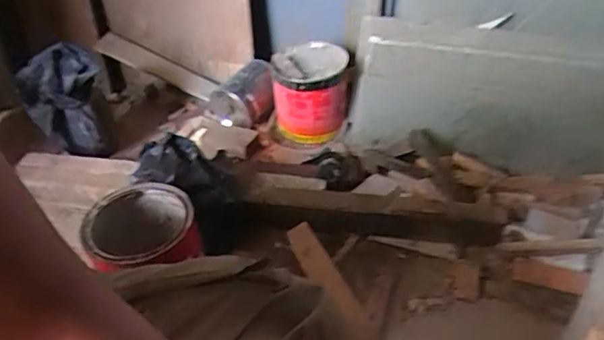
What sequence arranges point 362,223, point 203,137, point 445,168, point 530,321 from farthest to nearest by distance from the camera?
point 203,137 > point 445,168 > point 362,223 > point 530,321

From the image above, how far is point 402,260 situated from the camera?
84.1 centimetres

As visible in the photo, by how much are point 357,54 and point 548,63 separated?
1.195 feet

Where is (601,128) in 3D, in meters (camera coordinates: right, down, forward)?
(0.539, -0.075, 0.953)

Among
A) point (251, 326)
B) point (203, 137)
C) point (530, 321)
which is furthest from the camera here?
point (203, 137)

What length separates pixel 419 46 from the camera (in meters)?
1.041

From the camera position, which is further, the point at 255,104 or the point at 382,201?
the point at 255,104

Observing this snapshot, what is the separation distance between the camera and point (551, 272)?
790 mm

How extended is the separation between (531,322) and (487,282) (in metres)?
0.080

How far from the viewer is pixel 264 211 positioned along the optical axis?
864 millimetres

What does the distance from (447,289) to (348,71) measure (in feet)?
1.553

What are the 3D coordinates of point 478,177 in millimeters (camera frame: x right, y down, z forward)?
(321, 14, 961)

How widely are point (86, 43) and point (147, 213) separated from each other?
60.7 centimetres

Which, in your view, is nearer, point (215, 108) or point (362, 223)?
point (362, 223)

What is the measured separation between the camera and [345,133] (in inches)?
44.70

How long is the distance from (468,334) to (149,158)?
1.816 feet

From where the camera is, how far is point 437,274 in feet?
2.652

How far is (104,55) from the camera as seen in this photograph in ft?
3.989

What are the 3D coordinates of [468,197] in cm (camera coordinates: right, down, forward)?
(28.1, 4.7, 89.7)

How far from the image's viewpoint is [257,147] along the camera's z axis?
1.075 meters

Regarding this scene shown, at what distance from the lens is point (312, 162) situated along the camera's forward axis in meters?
1.025

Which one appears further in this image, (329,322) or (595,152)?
(595,152)

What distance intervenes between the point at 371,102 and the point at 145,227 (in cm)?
53.1
